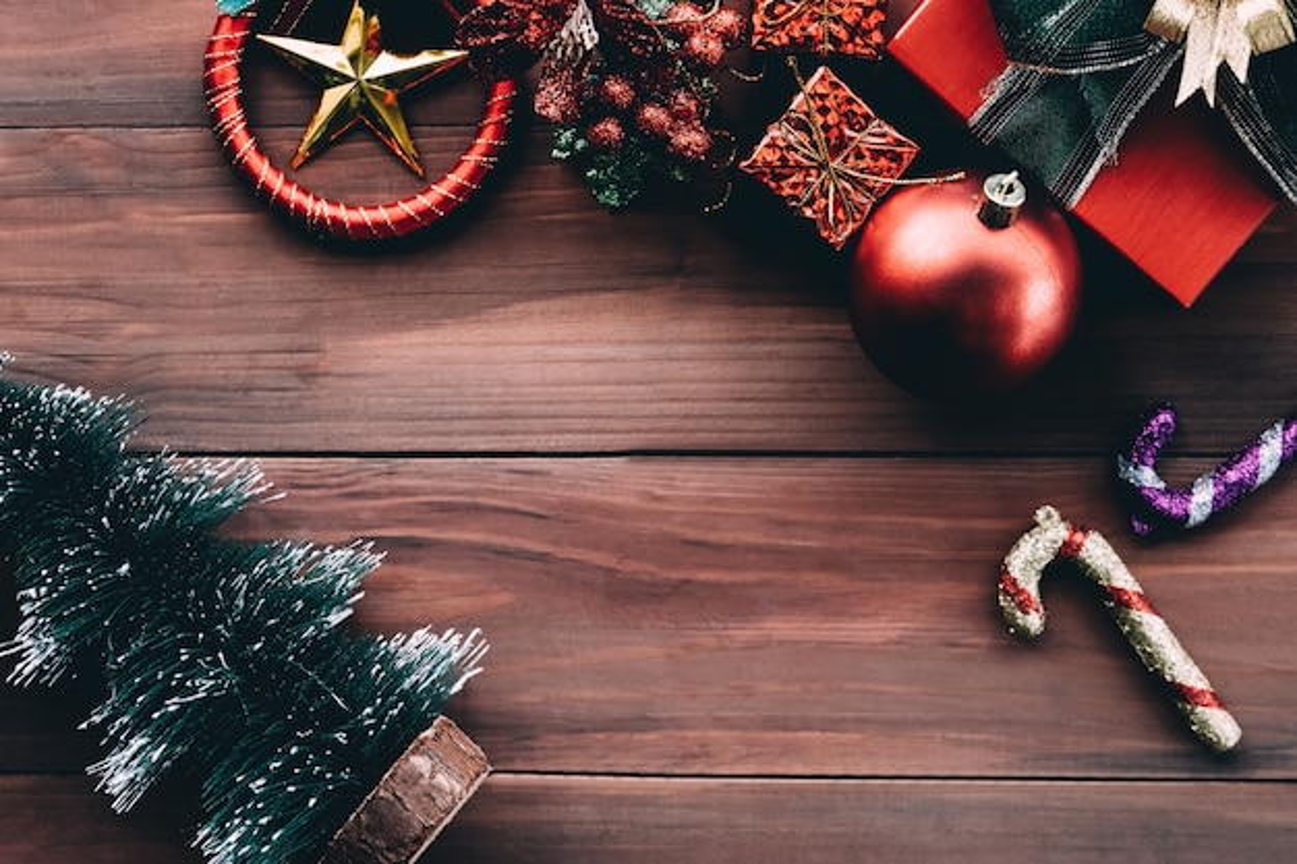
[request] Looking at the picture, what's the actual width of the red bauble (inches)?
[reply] About 2.3 inches
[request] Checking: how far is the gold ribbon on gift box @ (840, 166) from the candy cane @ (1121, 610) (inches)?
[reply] About 5.5 inches
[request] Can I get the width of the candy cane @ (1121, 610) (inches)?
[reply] About 1.2 inches
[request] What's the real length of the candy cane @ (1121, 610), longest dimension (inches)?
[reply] About 3.1 inches
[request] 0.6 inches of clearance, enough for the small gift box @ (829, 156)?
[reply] No
